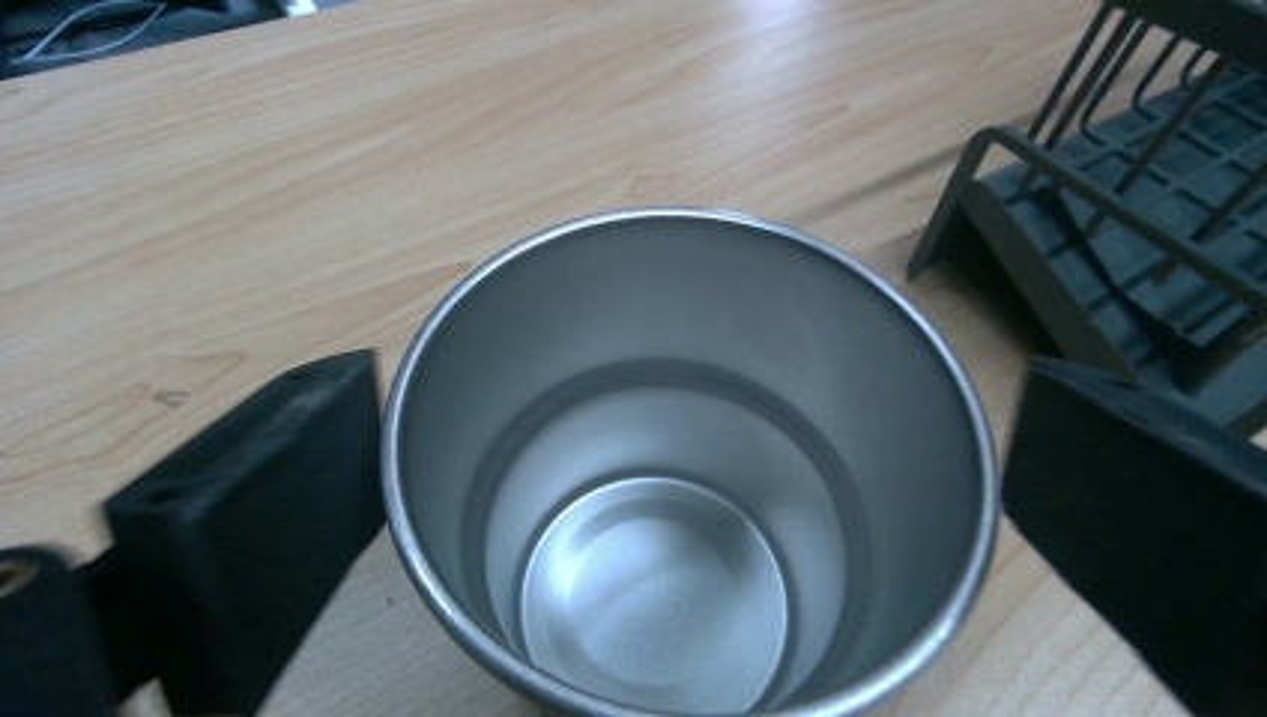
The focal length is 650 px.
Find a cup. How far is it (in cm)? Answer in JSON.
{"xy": [688, 449], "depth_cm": 13.8}
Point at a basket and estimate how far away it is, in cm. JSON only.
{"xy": [1137, 225], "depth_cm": 14.8}
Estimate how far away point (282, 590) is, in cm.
6.6
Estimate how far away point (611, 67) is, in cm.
29.2
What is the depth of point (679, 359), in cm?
12.8
